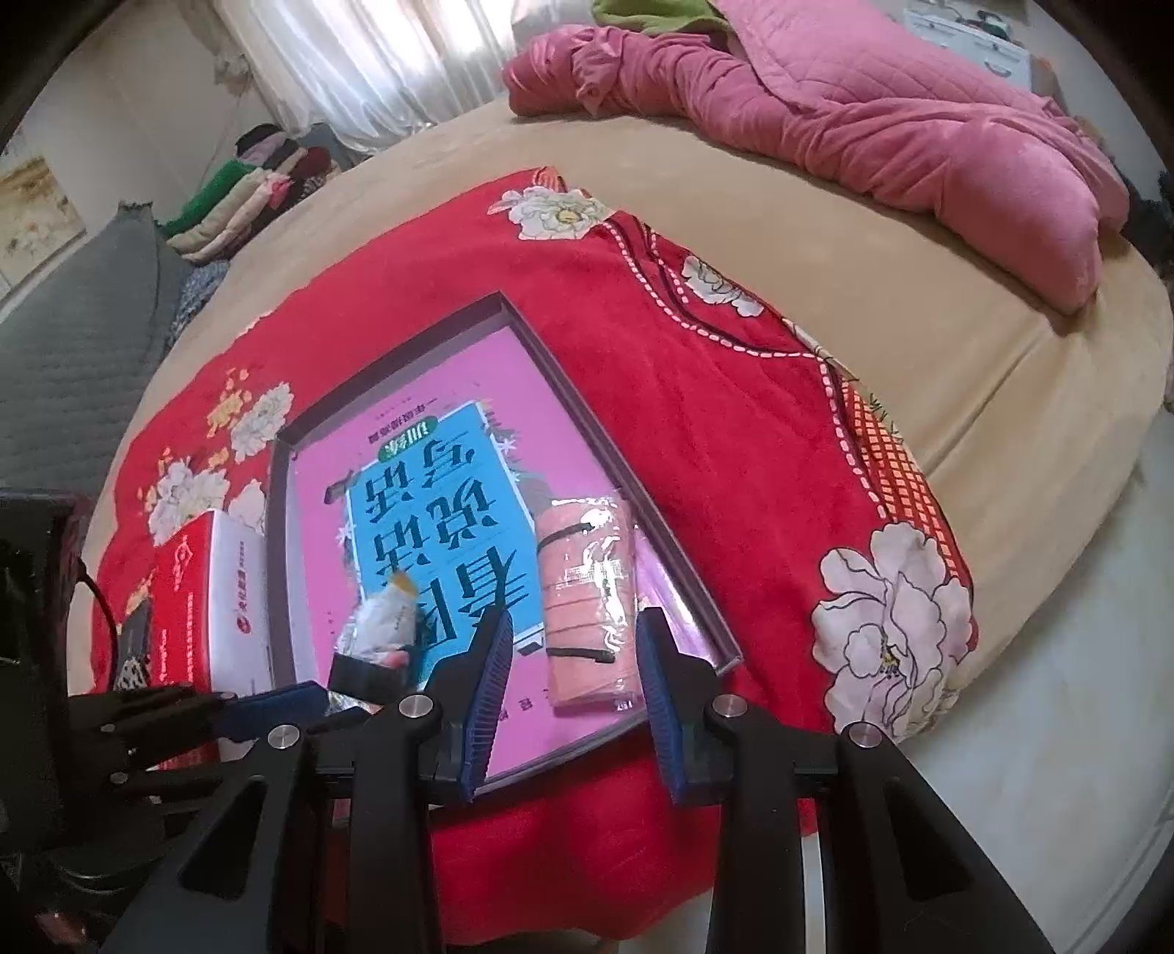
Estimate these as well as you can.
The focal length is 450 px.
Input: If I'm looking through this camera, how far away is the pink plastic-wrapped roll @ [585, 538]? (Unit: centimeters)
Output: 20.5
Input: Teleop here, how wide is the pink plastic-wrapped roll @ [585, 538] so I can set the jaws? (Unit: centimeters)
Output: 4.1
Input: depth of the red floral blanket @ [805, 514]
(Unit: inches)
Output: 7.7
